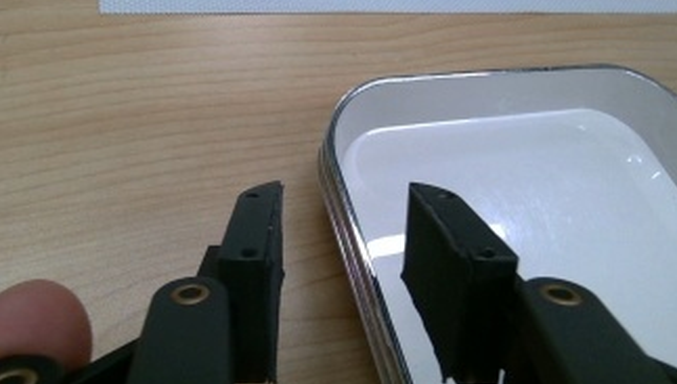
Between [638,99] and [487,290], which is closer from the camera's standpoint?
[487,290]

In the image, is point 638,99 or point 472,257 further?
point 638,99

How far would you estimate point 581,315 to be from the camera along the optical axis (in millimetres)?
66

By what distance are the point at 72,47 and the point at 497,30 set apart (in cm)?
19.5

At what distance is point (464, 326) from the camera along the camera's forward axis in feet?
0.252

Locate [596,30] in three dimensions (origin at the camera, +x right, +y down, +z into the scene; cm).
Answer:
(14.0, -8.8, 25.8)

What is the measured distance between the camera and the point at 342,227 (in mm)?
121

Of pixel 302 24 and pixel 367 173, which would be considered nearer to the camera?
pixel 367 173

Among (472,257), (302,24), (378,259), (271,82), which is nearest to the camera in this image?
(472,257)

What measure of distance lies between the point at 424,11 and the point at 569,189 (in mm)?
109

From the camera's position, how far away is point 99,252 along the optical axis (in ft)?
0.423

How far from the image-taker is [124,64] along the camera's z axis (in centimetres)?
16.4

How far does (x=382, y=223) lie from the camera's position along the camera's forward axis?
0.512ft

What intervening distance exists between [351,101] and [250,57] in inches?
2.35

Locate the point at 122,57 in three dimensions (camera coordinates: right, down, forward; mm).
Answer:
(-81, -50, 165)

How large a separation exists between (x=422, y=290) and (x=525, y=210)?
94mm

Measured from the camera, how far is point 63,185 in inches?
5.35

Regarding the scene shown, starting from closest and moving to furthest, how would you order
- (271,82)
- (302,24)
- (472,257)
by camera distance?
(472,257)
(271,82)
(302,24)

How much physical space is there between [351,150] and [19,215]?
0.353 feet

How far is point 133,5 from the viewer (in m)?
0.179

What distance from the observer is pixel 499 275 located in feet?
0.244

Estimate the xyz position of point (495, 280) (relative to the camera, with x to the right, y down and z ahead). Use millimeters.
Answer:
(25, 14, 75)

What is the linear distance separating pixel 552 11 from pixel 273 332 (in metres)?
0.250
